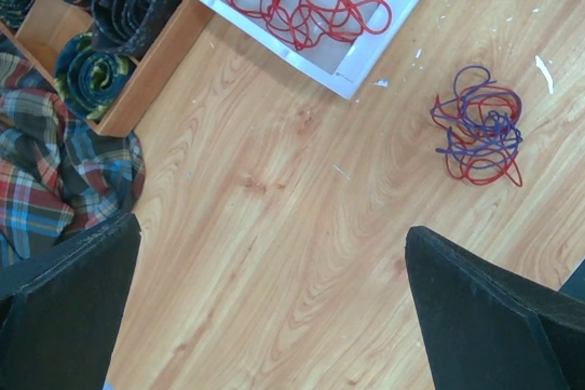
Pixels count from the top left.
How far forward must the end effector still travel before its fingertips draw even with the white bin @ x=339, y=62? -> That'd be 28.6 centimetres.
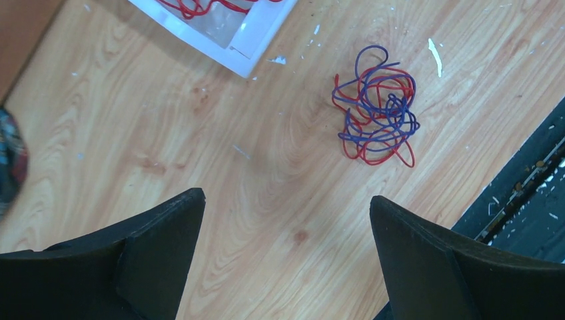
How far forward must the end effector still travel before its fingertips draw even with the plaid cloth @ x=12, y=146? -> That'd be 11.7 centimetres.
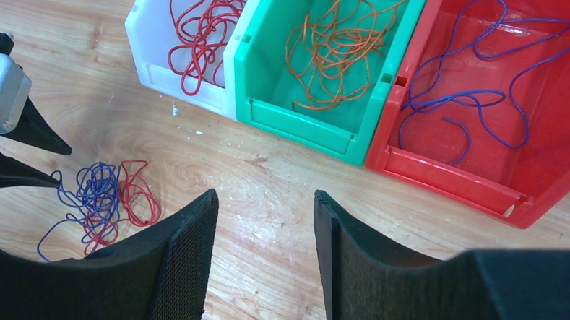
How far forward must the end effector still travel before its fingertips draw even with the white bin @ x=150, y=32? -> That'd be 20.3 centimetres.
